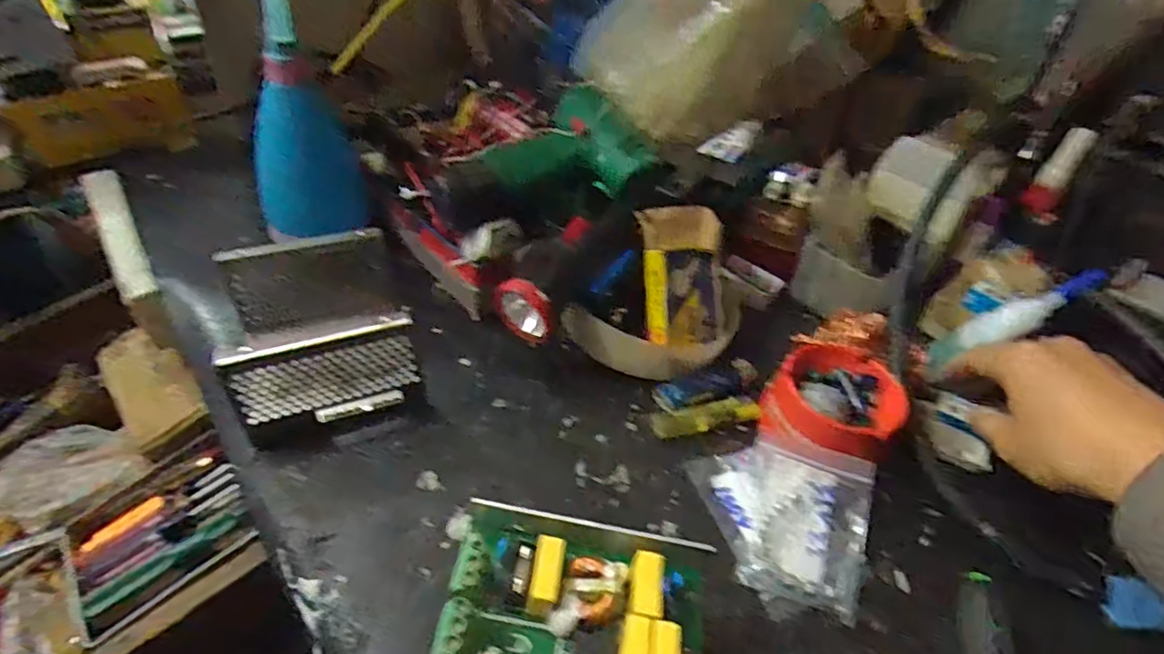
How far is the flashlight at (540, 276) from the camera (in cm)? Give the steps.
Edges: (574, 215), (528, 343)
True size: about 9.9 cm
Size in pixels = sqrt((574 - 528)^2 + (343 - 215)^2) = 136 px
Focal length: about 600 px
Distance from the camera = focal length * true size / size in pixels = 600 * 9.9 / 136 = 43.7 cm
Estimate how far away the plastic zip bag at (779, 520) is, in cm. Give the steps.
Edges: (685, 474), (876, 474)
True size: about 11.1 cm
Size in pixels = 876 - 685 = 191 px
Distance from the camera = focal length * true size / size in pixels = 600 * 11.1 / 191 = 34.9 cm
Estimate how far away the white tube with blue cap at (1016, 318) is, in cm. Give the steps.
Edges: (925, 365), (1106, 270)
True size: about 14.1 cm
Size in pixels = sqrt((1106 - 925)^2 + (365 - 270)^2) = 204 px
Distance from the camera = focal length * true size / size in pixels = 600 * 14.1 / 204 = 41.5 cm
